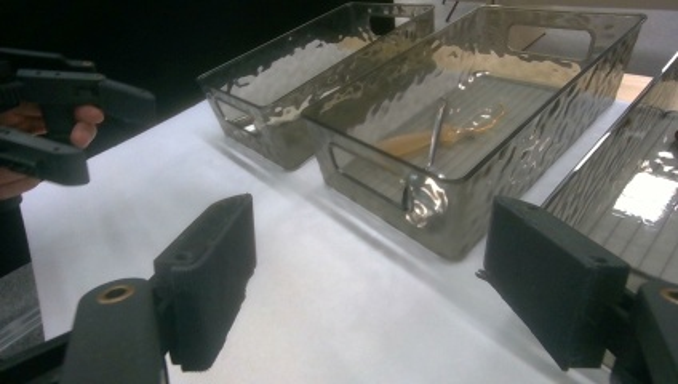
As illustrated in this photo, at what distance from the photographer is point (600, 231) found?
0.234 meters

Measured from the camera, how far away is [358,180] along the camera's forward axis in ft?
0.961

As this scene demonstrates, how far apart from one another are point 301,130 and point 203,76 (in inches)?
5.95

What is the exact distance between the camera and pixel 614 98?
12.88 inches

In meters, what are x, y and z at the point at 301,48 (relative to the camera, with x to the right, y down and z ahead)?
(-0.052, -0.199, 0.482)

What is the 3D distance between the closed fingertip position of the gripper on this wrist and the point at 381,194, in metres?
0.148

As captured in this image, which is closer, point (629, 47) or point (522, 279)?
point (522, 279)

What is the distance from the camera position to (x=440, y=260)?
0.245 metres

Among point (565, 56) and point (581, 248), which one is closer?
point (581, 248)

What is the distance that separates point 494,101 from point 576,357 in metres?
0.351

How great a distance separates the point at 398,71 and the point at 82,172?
272mm

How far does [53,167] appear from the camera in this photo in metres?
0.187

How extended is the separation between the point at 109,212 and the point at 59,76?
176mm

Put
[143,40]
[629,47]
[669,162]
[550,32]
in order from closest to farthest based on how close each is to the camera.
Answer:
[669,162] → [629,47] → [550,32] → [143,40]

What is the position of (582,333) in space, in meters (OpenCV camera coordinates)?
(0.048, 0.028, 0.068)

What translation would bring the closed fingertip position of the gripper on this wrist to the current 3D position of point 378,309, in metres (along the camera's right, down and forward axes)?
(0.017, 0.070, 0.115)

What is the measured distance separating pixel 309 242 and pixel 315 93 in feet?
0.484

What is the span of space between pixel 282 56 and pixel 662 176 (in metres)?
0.416

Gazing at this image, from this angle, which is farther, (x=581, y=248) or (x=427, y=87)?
(x=427, y=87)

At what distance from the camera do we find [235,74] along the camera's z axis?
0.430 m

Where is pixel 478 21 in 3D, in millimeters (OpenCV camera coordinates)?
(156, -190, 385)

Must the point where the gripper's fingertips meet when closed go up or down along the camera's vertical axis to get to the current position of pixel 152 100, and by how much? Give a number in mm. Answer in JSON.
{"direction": "up", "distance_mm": 74}

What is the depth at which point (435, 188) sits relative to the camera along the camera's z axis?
0.662 ft

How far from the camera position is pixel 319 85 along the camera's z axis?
1.103ft

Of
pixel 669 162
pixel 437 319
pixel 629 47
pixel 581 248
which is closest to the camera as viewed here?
pixel 581 248

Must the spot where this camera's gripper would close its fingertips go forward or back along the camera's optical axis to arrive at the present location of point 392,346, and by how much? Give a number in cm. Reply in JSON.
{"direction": "forward", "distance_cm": 9.5}

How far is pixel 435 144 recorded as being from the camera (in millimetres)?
325
